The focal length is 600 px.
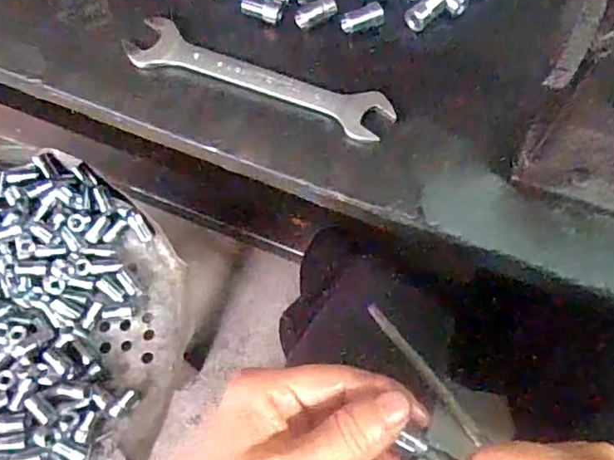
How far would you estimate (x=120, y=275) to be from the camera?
55.2cm

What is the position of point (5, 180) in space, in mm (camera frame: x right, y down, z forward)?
(-286, -47, 562)

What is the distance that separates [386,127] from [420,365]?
15.5 centimetres

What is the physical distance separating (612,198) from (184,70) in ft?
0.910

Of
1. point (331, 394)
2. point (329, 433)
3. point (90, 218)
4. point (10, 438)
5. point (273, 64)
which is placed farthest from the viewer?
point (90, 218)

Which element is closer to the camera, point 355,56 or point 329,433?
point 329,433

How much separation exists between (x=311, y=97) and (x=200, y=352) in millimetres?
604

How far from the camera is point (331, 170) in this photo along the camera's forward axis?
371mm

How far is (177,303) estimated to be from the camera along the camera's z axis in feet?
1.786

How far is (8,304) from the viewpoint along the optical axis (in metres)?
0.533

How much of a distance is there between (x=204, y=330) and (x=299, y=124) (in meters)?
0.585

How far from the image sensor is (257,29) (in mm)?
393

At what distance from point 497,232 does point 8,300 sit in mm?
426

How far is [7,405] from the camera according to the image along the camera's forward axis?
0.496m

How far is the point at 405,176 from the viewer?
14.43 inches

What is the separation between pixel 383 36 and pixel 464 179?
110 millimetres

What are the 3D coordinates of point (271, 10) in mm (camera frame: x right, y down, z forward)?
(-24, -145, 393)

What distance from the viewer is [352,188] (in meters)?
0.366

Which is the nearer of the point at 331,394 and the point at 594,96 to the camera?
the point at 331,394

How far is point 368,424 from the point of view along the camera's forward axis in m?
0.228

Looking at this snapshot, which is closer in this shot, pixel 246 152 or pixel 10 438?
pixel 246 152

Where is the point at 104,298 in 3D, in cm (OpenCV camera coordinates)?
(-18.5, 6.2, 54.1)

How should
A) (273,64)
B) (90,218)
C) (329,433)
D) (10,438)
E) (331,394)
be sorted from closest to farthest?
1. (329,433)
2. (331,394)
3. (273,64)
4. (10,438)
5. (90,218)
